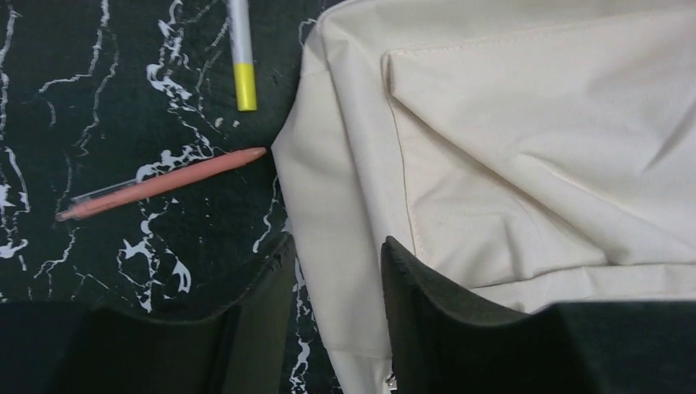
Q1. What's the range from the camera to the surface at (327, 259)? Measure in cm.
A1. 21.9 cm

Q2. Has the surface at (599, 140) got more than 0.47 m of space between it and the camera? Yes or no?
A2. No

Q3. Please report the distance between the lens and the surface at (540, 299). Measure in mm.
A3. 211 mm

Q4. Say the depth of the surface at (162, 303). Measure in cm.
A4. 26.7 cm

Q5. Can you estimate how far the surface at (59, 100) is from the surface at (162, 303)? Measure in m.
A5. 0.156 m

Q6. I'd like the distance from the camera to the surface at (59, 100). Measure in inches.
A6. 9.0 in

